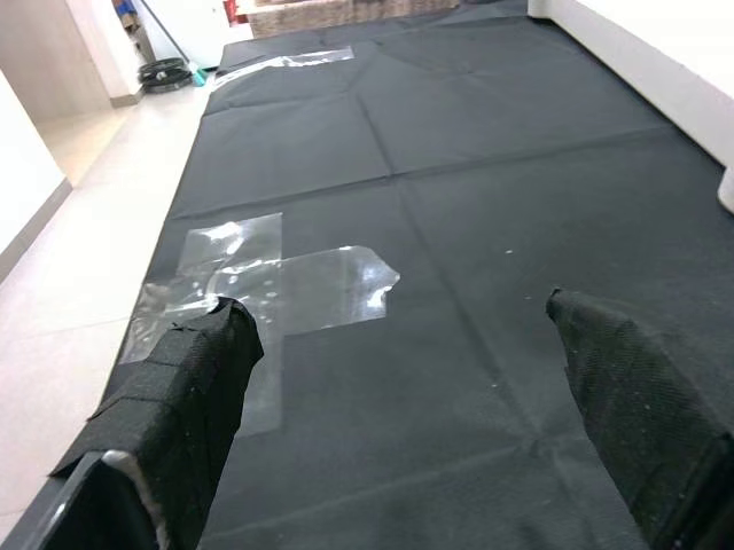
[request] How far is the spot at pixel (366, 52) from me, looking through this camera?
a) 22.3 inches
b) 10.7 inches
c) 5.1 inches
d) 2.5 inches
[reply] a
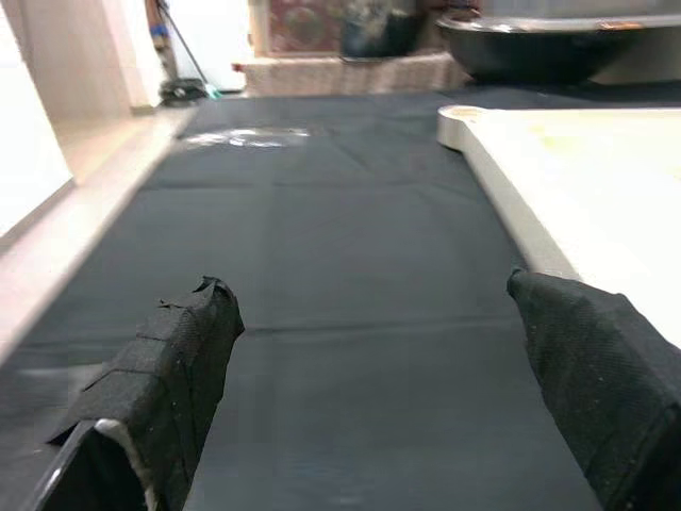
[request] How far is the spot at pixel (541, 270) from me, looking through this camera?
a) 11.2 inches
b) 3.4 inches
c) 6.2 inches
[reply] a
